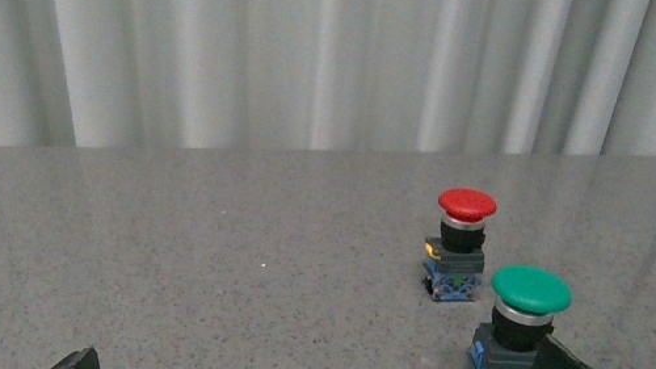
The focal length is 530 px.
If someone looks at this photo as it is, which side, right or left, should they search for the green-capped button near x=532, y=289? Right
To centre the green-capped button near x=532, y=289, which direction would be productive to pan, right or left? Right
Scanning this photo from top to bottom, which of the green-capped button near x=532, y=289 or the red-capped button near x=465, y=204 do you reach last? The green-capped button
